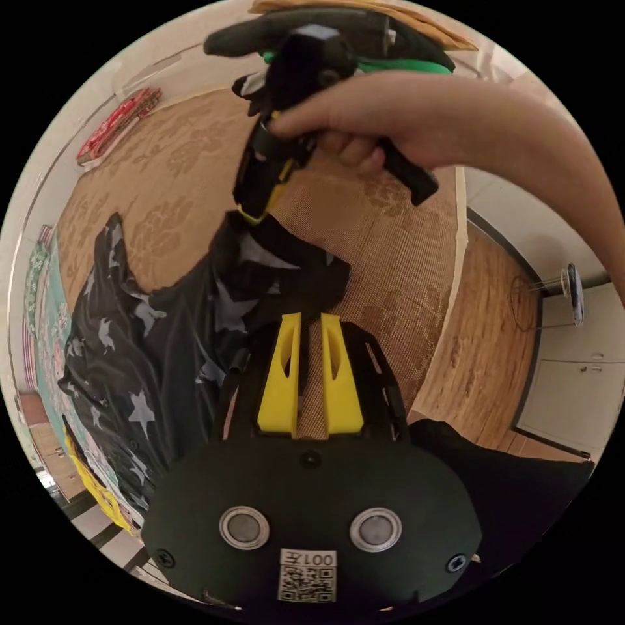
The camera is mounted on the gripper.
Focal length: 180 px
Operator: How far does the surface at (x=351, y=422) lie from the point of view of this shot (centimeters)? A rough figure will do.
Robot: 6 centimeters
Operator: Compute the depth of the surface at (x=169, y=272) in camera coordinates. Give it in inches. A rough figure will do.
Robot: 9 inches
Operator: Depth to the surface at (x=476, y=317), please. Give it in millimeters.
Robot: 806 millimeters
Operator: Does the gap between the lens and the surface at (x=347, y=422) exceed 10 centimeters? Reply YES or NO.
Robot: NO
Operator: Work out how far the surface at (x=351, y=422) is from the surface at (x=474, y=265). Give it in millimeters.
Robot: 1253 millimeters
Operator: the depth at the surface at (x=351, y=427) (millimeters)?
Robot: 61 millimeters
